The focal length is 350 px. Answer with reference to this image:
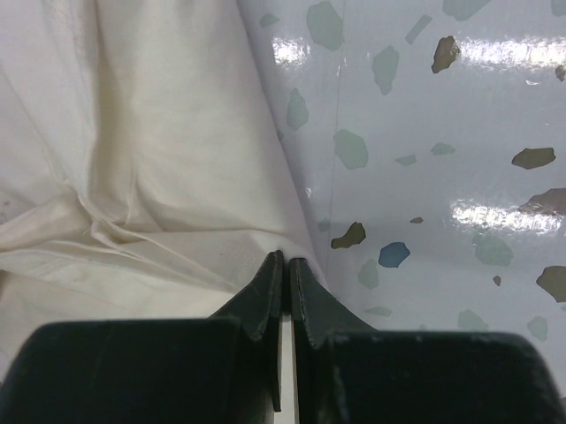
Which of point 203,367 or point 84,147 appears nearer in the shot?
point 203,367

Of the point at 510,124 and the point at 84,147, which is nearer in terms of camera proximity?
the point at 510,124

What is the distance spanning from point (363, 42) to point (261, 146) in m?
0.06

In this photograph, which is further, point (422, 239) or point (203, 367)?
point (422, 239)

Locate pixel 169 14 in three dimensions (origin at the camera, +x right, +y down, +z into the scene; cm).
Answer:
(-4.4, -7.5, 12.7)

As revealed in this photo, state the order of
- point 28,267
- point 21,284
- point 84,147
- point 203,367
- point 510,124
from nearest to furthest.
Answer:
point 203,367, point 510,124, point 84,147, point 28,267, point 21,284

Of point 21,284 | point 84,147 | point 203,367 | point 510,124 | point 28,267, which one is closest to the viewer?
point 203,367

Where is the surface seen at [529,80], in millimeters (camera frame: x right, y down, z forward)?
(86, -49, 123)

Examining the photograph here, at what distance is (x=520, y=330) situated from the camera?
0.16 metres

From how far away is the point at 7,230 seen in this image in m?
0.18

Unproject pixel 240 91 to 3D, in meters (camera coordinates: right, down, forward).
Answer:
(-0.019, -0.049, 0.136)

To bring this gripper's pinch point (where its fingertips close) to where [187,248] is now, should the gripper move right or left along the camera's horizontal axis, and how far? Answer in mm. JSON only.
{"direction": "left", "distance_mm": 48}

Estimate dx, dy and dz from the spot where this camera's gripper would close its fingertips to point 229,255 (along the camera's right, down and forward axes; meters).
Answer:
(-0.027, 0.000, 0.014)

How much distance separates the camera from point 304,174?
0.16 meters

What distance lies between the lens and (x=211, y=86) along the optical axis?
0.13 metres

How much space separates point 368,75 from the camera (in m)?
0.14

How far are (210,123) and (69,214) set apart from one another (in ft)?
0.31

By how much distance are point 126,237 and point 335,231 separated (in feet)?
0.34

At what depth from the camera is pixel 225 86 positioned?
0.13m

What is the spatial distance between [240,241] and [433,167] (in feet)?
0.30

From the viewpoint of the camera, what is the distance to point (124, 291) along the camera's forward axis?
0.20 metres

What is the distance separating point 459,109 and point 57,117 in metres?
0.17

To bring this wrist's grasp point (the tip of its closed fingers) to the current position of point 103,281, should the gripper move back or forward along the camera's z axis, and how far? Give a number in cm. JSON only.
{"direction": "forward", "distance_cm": 4.1}

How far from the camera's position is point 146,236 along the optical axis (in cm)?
16.9

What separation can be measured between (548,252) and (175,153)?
16.4 centimetres

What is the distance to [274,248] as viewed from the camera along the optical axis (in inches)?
6.16

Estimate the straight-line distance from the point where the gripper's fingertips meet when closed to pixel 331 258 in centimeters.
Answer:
3.3
